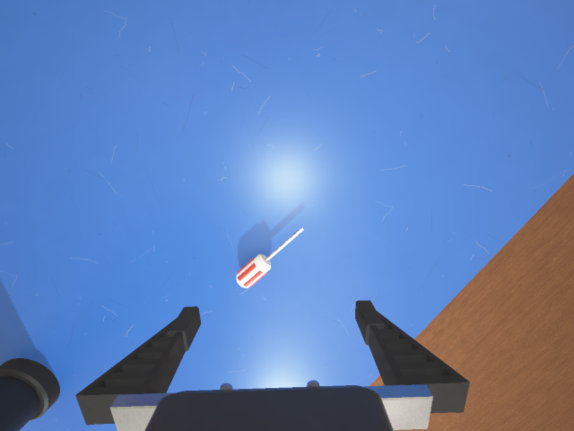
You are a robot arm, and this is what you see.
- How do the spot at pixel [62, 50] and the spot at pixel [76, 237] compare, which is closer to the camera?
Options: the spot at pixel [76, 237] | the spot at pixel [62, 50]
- the spot at pixel [62, 50]
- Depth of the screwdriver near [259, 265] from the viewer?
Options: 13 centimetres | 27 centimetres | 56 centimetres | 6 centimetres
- 27 centimetres
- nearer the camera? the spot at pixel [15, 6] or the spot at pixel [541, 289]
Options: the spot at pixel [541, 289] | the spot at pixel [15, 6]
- the spot at pixel [15, 6]
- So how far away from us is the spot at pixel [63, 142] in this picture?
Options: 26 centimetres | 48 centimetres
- 26 centimetres
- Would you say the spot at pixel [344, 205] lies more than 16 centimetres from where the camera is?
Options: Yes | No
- Yes
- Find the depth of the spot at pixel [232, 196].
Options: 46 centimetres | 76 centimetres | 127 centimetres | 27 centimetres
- 27 centimetres
